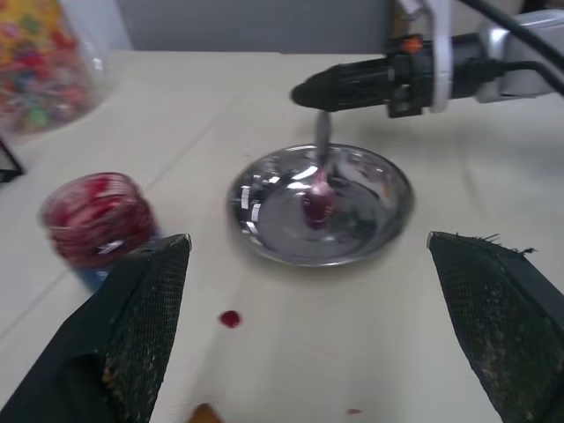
<question>Tell me the distance from the camera to the spot at (x=469, y=282). In cm, please. Answer in a sentence.</question>
<answer>The distance from the camera to the spot at (x=469, y=282) is 7.9 centimeters.</answer>
<question>Estimate the distance from the camera to the spot at (x=547, y=329). In cm, please. Answer in a sentence.</question>
<answer>In this image, the depth of the spot at (x=547, y=329) is roughly 5.9 centimeters.</answer>
<question>does the spot at (x=434, y=50) sit further than 10 centimeters away from the lens</question>
<answer>yep</answer>
<question>Is the spot at (x=137, y=273) more distant from the camera than 13 centimeters?</question>
<answer>nope</answer>
<question>Find the distance between the spot at (x=340, y=241) and the camera. In cm, please. Answer in a sentence.</question>
<answer>The spot at (x=340, y=241) has a depth from the camera of 25.5 centimeters.</answer>
<question>Please estimate how far the spot at (x=137, y=273) lies from the spot at (x=434, y=50). In cm, please. Reply in plain English.</question>
<answer>Straight-line distance, the spot at (x=137, y=273) to the spot at (x=434, y=50): 25.5 centimeters.</answer>
<question>Give me the depth of the spot at (x=472, y=199). In cm, please. Answer in a sentence.</question>
<answer>From the look of it, the spot at (x=472, y=199) is 27.7 centimeters from the camera.</answer>
<question>distance camera the spot at (x=75, y=317)
In cm, please. Answer in a sentence.</question>
<answer>The depth at the spot at (x=75, y=317) is 6.2 centimeters.</answer>
